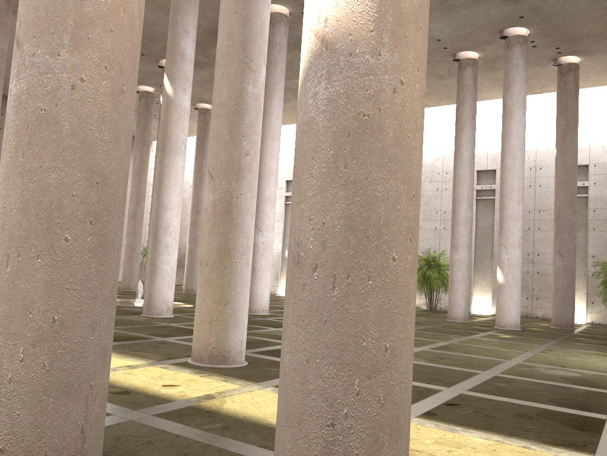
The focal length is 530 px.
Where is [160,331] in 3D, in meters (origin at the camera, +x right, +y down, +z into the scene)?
(-3.03, 2.19, 11.13)

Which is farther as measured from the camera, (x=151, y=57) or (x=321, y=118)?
(x=151, y=57)

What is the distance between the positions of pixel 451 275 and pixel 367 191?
18.2m

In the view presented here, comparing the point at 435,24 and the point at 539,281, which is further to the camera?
the point at 539,281

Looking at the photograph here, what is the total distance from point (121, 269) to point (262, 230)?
2290cm

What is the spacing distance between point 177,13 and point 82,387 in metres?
13.8

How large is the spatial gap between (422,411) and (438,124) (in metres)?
25.1

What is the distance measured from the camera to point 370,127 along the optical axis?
2.92 m

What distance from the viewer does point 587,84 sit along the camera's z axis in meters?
23.2

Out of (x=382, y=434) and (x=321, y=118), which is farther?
(x=321, y=118)

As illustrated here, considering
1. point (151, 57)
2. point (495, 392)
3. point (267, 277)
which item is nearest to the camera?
point (495, 392)

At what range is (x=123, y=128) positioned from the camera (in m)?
3.54

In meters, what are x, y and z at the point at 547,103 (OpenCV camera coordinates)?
(12.09, -6.18, 26.05)

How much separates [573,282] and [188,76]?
51.4 feet

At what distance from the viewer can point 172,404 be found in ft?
17.5

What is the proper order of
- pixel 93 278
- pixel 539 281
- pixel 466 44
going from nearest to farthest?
pixel 93 278
pixel 466 44
pixel 539 281

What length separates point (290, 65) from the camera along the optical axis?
23115 mm

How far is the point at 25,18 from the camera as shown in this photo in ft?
11.0

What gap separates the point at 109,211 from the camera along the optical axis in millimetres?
3434

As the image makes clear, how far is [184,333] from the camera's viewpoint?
433 inches

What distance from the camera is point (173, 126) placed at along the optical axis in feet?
48.0

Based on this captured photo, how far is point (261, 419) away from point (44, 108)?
3332 millimetres

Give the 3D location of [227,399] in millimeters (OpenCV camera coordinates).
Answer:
(-820, 1856, 5705)
